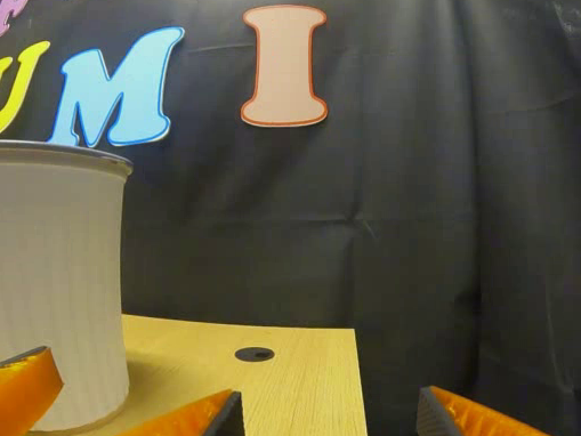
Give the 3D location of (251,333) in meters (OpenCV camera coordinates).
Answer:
(-0.067, 0.214, 0.571)

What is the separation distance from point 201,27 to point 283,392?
736 millimetres

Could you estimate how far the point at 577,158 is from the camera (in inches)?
12.06

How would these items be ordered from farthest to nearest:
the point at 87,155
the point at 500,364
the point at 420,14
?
the point at 420,14 > the point at 500,364 > the point at 87,155

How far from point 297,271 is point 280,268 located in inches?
1.16

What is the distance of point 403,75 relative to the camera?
0.57 m

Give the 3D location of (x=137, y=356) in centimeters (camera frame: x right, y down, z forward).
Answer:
(-21.5, 21.0, 43.9)

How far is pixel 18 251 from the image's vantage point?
20.5cm

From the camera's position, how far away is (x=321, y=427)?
272 millimetres

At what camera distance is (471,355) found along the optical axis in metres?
0.48

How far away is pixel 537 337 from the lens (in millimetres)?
352

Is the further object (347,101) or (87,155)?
(347,101)

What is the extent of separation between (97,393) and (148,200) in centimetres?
44.9

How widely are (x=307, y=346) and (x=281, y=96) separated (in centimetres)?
47.2

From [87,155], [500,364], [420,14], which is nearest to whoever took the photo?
[87,155]

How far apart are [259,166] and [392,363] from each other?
0.44 metres

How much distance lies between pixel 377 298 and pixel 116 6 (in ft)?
3.11

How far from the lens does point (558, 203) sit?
335 millimetres

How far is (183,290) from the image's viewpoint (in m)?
0.63

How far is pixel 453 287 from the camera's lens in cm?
49.6

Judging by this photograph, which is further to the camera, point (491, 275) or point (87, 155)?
point (491, 275)

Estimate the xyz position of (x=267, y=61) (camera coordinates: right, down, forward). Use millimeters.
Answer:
(-48, -329, 621)
